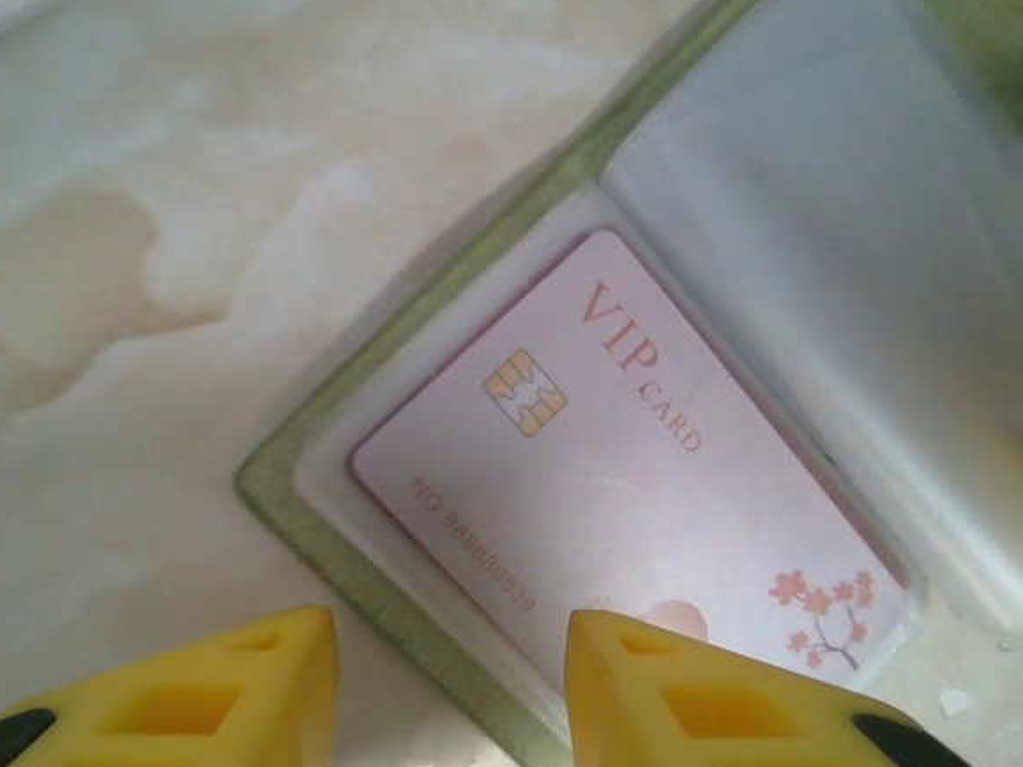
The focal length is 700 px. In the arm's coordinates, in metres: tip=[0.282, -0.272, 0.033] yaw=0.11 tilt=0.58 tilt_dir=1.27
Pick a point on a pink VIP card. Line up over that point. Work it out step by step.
Pink VIP card: at (635, 490)
Spot straight below the gripper: (422, 609)
Gap right in the image: about 0.031 m
Gap up in the image: about 0.020 m
Image right, in the arm's axes = (cos(yaw), sin(yaw)) = (cos(0.11), sin(0.11)) = (0.994, 0.110)
Image up, in the arm's axes = (-sin(yaw), cos(yaw)) = (-0.110, 0.994)
Move = gap right * image right + gap up * image up = 0.031 * (0.994, 0.110) + 0.020 * (-0.110, 0.994) = (0.029, 0.023) m
Goal = tip + move = (0.282, -0.272) + (0.029, 0.023) = (0.311, -0.249) m
Distance to move = sqrt(0.029^2 + 0.023^2) = 0.037 m
Lined up before the move (within 0.02 m)? 0.037 >= 0.02, so no
